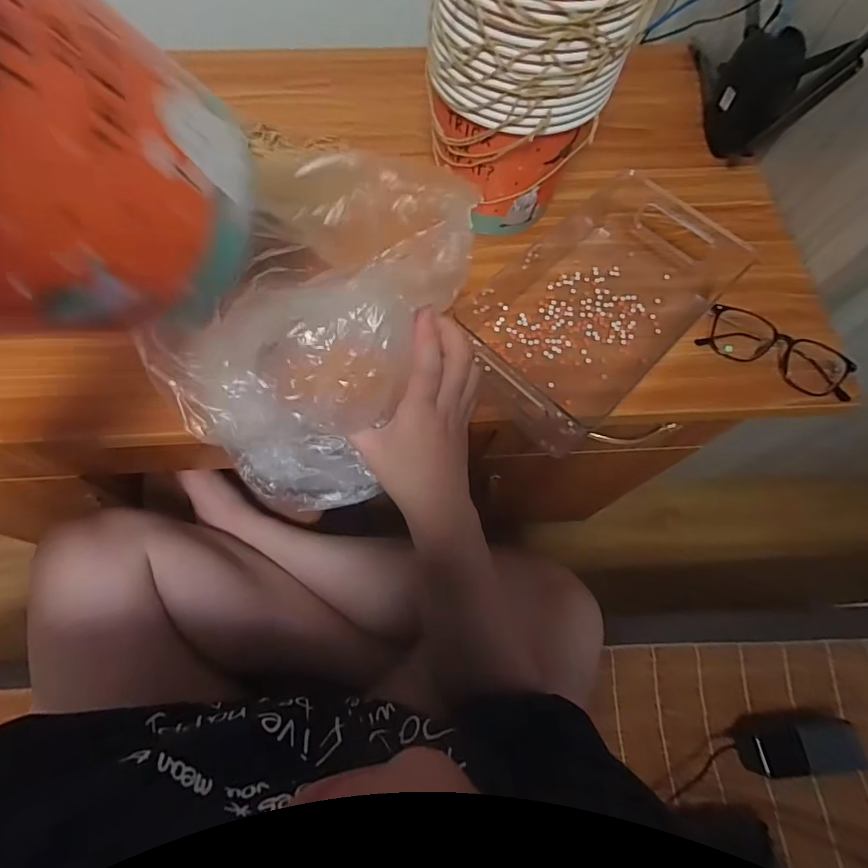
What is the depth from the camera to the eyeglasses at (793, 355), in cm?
48.0
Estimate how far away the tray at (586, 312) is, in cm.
48.3
